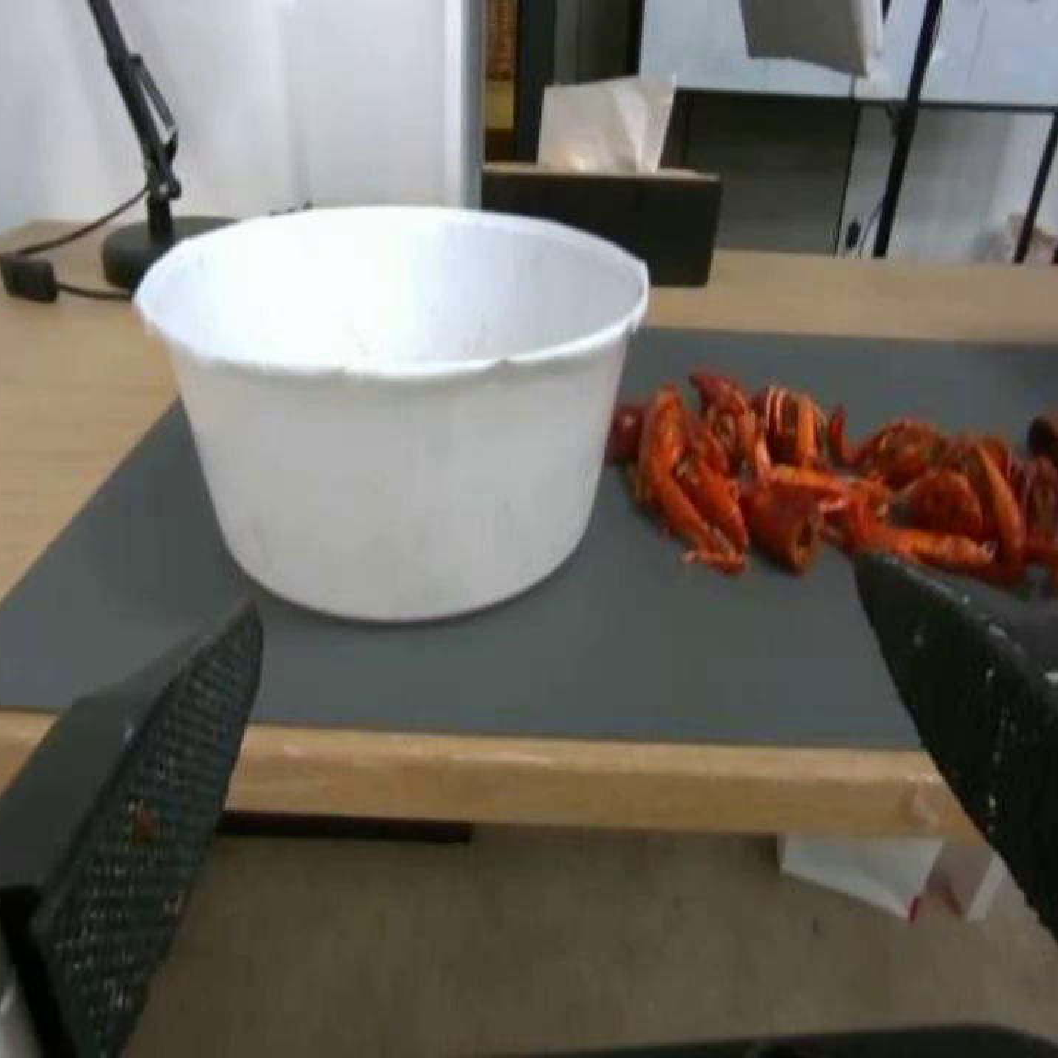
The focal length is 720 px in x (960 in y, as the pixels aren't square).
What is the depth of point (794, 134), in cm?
250.1
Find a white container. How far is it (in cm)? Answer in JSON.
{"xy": [346, 391], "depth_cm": 25.3}
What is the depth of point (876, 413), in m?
0.519
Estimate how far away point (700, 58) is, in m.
2.416
